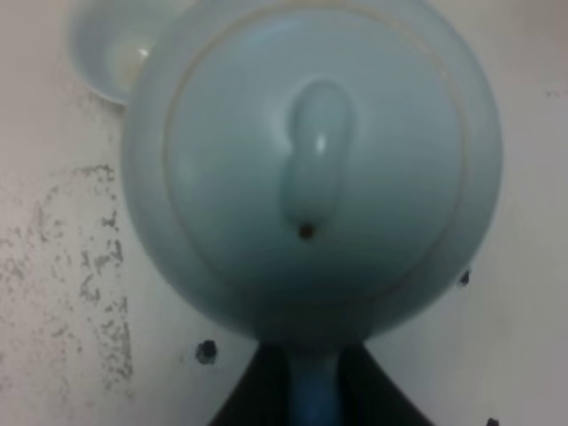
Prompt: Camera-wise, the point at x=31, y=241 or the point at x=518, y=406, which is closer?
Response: The point at x=31, y=241.

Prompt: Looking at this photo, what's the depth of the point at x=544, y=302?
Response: 12.6in.

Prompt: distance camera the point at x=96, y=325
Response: 9.6in.

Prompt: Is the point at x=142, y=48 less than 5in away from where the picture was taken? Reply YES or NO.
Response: NO.

